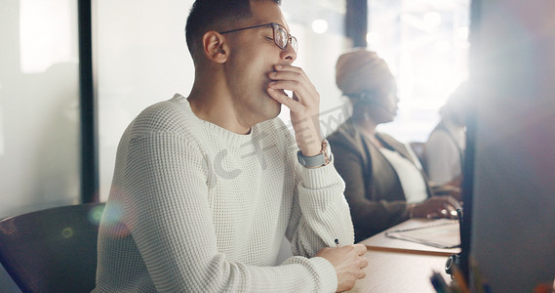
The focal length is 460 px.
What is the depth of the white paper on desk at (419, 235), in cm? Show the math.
Endpoints: (384, 234), (460, 234)
Real span ≈ 24.4 cm
Span in pixels = 460 - 384 = 76 px
Distance = focal length · real span / span in pixels = 460 · 24.4 / 76 = 147.7 cm
